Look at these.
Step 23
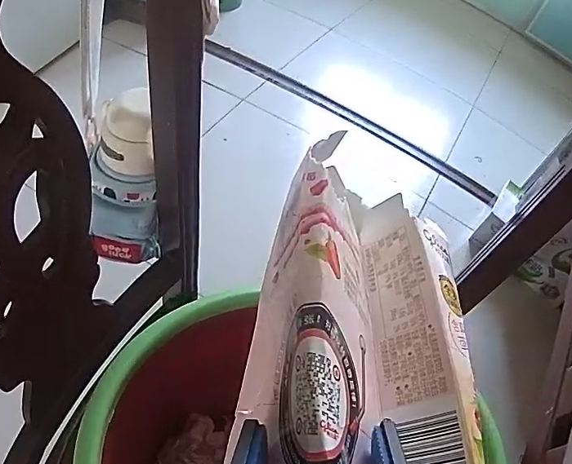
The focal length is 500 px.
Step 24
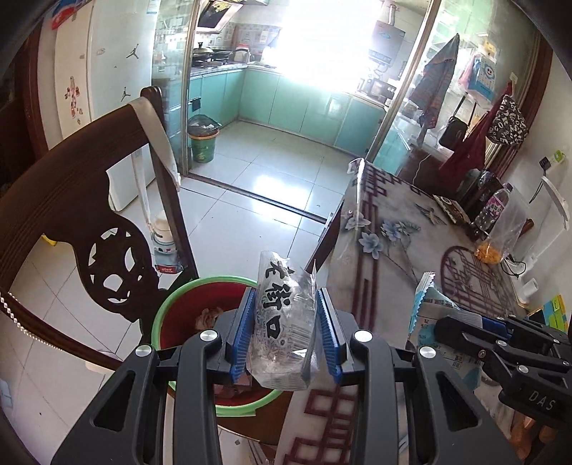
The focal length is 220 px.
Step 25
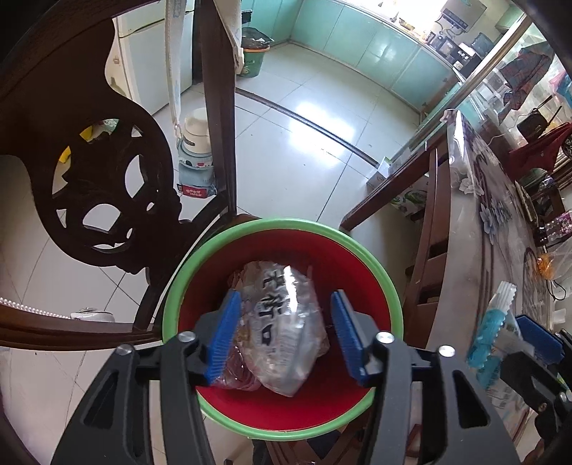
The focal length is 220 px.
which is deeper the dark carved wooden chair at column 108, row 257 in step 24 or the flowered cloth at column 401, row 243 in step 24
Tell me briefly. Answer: The flowered cloth, by depth.
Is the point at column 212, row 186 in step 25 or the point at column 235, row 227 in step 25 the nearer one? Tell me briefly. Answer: The point at column 235, row 227 in step 25, I think.
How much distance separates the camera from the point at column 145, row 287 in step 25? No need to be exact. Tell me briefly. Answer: 0.7 metres, roughly.
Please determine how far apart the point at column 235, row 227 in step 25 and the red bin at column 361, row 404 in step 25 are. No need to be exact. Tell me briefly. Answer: Somewhere around 0.2 metres.
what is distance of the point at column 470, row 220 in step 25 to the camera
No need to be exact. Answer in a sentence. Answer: That's 0.2 metres.
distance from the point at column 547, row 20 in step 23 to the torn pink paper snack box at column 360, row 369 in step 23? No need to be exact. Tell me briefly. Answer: Somewhere around 2.6 metres.
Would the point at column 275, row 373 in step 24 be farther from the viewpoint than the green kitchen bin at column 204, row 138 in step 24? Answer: no
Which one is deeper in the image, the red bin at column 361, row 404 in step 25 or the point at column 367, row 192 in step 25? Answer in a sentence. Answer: The point at column 367, row 192 in step 25 sits farther back.
